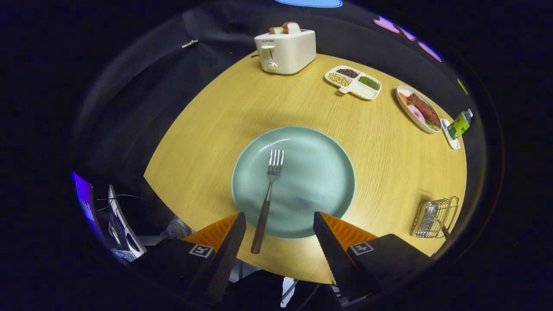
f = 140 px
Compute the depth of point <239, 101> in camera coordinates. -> The depth is 344 mm.
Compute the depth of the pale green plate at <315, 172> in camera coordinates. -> The depth is 236 mm.
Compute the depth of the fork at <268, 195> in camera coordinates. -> The depth is 227 mm.
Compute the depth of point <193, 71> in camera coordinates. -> The depth is 551 mm.
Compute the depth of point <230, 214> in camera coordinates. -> The depth is 232 mm.
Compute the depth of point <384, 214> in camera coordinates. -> The depth is 190 mm.
